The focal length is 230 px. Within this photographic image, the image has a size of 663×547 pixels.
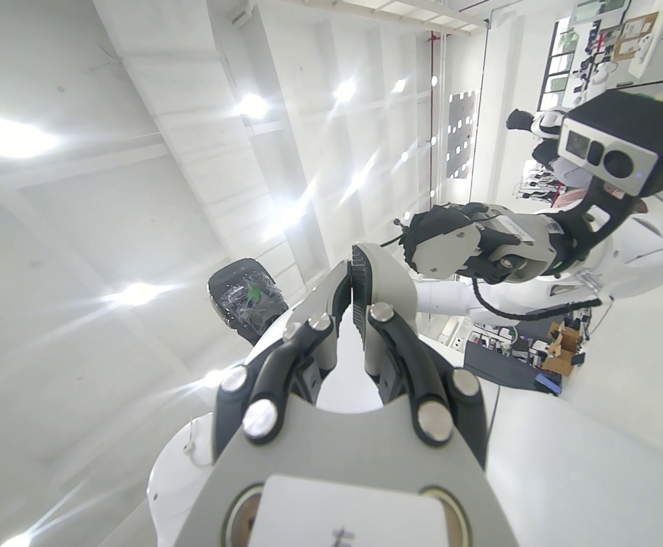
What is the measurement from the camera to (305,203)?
4.14m

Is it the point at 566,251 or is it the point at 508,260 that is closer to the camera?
the point at 508,260

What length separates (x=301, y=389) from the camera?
72 mm

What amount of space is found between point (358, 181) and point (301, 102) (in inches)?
66.64

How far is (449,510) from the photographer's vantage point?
4.7 cm

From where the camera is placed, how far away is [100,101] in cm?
228.1

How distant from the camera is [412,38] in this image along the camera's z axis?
184.13 inches

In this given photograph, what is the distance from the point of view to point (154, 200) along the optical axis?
8.920 feet

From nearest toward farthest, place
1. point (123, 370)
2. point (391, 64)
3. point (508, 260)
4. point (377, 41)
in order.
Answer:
point (508, 260) < point (123, 370) < point (377, 41) < point (391, 64)

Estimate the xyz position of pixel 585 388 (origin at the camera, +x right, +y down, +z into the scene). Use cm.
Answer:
(293.0, 165.6, 288.5)

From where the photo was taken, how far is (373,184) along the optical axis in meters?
5.04

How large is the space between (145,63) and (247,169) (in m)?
1.28

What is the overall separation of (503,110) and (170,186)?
6579mm

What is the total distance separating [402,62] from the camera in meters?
4.65

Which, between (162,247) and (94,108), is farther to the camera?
(162,247)

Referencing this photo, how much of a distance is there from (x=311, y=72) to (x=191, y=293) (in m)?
3.68

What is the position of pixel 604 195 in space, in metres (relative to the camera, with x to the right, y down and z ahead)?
(0.187, -0.045, 0.171)

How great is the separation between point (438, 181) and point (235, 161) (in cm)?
539.1

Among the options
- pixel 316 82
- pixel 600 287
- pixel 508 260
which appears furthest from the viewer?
pixel 316 82

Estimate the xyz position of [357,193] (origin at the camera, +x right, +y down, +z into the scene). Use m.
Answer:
(0.118, -1.268, 4.740)

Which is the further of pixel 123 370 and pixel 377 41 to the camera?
pixel 377 41

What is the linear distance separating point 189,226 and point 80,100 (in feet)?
4.75

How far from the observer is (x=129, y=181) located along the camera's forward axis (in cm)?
255.2
